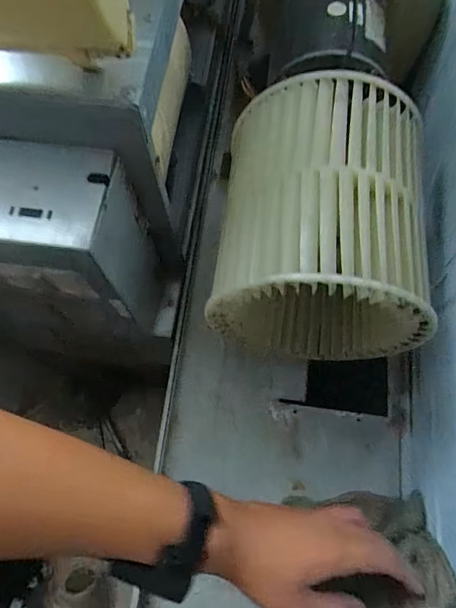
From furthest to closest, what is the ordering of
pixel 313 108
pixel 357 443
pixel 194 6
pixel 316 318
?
pixel 194 6
pixel 357 443
pixel 316 318
pixel 313 108

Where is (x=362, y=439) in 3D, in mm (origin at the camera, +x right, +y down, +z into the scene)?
(168, 168, 530)

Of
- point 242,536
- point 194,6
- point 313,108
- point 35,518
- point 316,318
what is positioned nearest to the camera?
point 35,518

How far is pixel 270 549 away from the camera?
13.04 inches

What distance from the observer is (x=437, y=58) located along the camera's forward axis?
1.758 feet

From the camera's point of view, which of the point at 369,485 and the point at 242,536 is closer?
the point at 242,536

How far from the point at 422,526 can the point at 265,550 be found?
20.9cm

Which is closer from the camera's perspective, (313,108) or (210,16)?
(313,108)

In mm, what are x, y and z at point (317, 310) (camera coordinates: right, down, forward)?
(97, 7, 465)

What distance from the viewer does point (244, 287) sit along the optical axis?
1.117 ft

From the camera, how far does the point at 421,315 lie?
0.350 metres

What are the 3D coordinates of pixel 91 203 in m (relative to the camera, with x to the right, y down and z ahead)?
(-0.120, -0.089, 0.374)

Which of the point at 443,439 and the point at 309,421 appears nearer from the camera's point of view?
the point at 443,439

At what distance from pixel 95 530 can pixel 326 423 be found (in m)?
0.324

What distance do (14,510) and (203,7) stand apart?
33.66 inches

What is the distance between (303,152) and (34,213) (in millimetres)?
238

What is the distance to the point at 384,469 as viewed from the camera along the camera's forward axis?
1.685 ft

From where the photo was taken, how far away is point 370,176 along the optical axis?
0.349 m

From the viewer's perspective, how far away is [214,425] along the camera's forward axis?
0.534m

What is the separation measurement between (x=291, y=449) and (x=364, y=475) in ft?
0.299

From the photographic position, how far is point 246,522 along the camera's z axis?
339mm

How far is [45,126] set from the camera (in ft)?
1.238

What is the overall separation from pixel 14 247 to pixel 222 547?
0.302m
